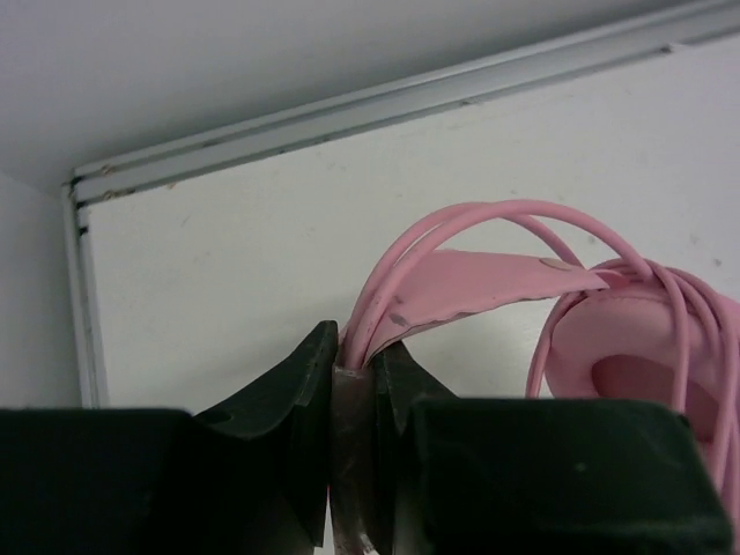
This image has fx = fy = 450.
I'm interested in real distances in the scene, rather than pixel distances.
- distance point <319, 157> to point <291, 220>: 3 inches
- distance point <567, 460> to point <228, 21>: 17 inches
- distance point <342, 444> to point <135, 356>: 15 inches
